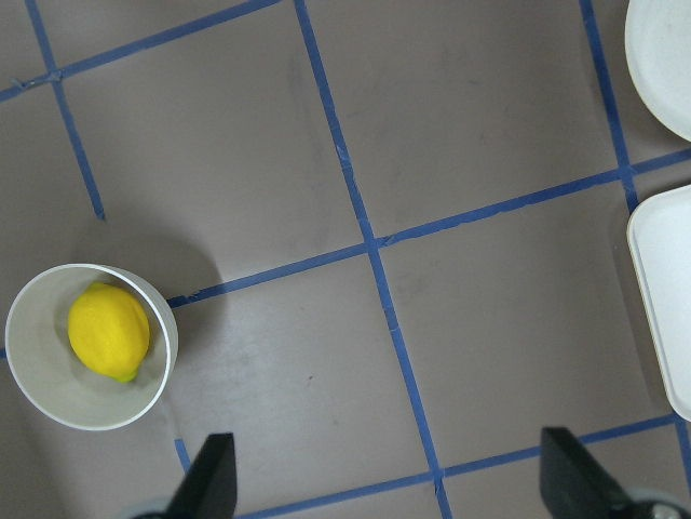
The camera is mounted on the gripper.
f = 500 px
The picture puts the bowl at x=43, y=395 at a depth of 45.2 cm.
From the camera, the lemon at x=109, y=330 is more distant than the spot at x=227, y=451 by 30.4 cm.
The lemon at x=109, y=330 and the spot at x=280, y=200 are 18.9 cm apart.
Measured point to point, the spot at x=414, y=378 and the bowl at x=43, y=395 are 34.1 cm apart.
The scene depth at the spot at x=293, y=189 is 46.8 cm.
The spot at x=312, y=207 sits 46.9 cm from the camera.
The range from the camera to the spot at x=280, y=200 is 47.0 cm.
